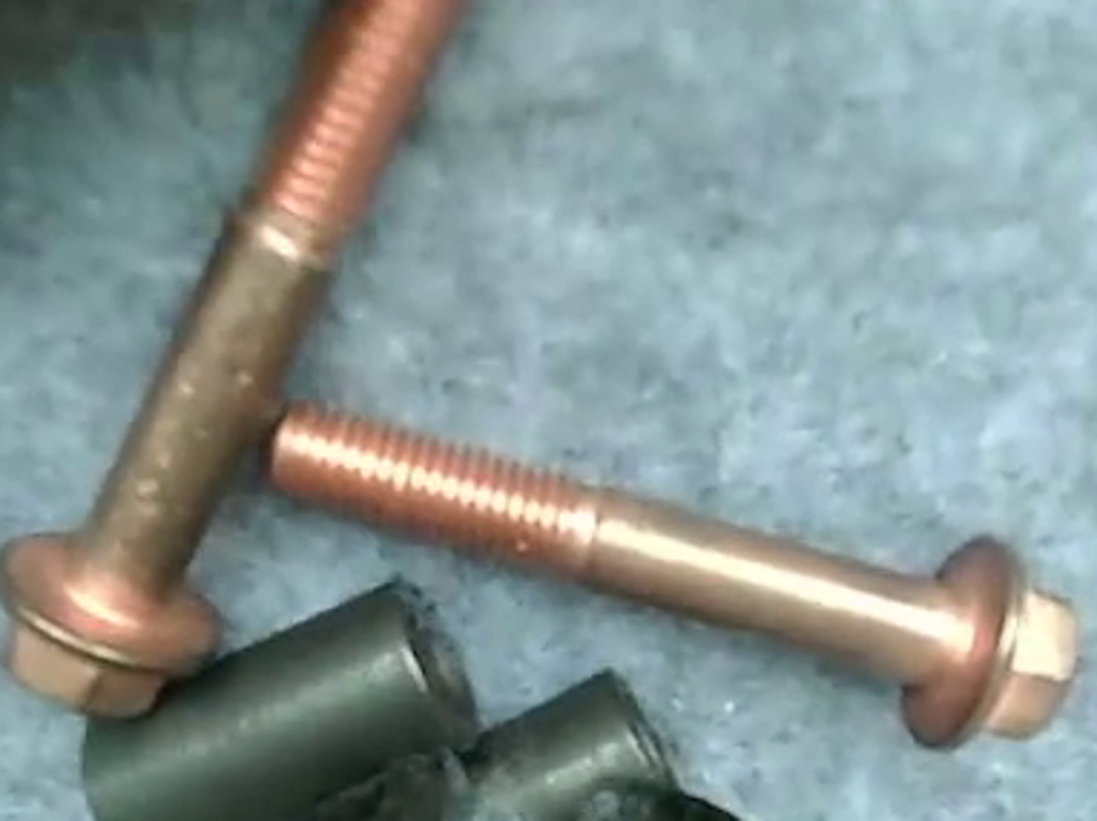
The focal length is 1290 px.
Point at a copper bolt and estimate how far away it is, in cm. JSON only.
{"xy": [974, 644], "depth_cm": 11.7}
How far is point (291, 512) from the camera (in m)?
0.119
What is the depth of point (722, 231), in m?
0.109
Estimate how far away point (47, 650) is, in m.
0.110
